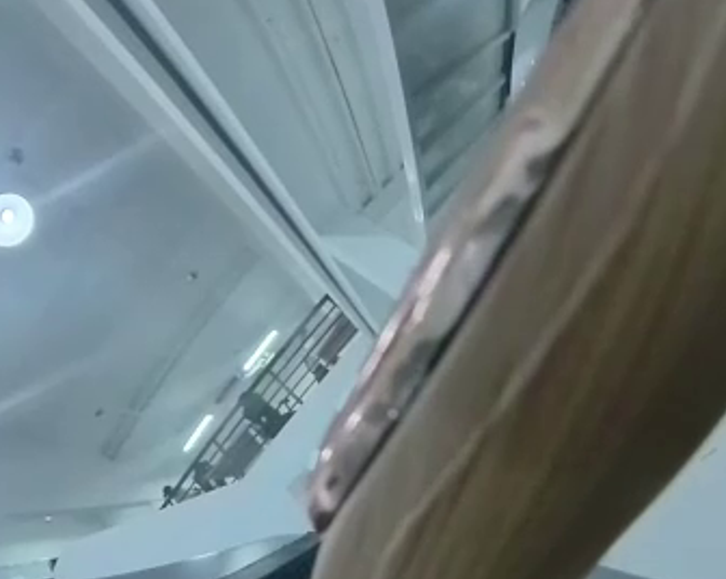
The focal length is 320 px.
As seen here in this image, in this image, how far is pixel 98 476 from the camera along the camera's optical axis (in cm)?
404.0

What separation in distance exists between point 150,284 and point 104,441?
2824 mm

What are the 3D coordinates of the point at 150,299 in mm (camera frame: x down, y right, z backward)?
(24, -2946, -4201)

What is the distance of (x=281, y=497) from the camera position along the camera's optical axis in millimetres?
2357

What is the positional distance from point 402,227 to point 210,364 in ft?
12.32

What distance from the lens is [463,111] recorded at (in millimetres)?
1073

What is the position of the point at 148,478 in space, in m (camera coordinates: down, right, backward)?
(2.878, -3.621, -4.259)

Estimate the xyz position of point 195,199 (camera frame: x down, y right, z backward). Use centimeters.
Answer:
(-119.2, -210.3, -402.2)

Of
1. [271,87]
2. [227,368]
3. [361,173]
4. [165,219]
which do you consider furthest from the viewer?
[227,368]

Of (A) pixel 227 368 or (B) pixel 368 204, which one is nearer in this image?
(B) pixel 368 204

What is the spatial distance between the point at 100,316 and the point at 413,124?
4.54m

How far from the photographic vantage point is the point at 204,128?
1512 millimetres

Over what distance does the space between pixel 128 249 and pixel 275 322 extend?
2222 millimetres

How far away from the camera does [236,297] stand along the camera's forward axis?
16.626ft

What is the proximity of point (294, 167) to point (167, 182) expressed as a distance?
2.79 m

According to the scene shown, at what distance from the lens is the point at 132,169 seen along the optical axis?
10.661 feet

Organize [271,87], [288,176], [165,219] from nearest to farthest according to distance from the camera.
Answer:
[271,87], [288,176], [165,219]

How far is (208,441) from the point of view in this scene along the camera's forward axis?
13.984ft

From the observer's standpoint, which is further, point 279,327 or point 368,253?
point 279,327

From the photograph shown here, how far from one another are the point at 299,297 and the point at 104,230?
272.9 centimetres

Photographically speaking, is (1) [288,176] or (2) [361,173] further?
(2) [361,173]

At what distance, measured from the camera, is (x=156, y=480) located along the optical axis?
4209 millimetres

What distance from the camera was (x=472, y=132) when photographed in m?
1.20
